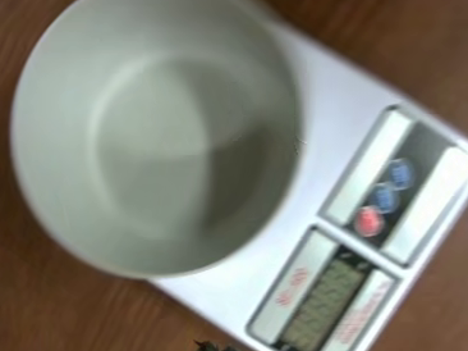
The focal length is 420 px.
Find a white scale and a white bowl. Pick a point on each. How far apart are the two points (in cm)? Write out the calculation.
White scale: at (306, 292), depth ≈ 22.1 cm
White bowl: at (157, 121), depth ≈ 20.8 cm
Offset in the image plane ≈ 11.7 cm
Depth offset = 22.1 − 20.8 = 1.3 cm
Total distance = √(offset in the image plane² + depth offset²) = √(11.7² + 1.3²) = 11.8 cm
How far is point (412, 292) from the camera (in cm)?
23.4
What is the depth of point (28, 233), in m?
0.262
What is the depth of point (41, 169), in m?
0.179
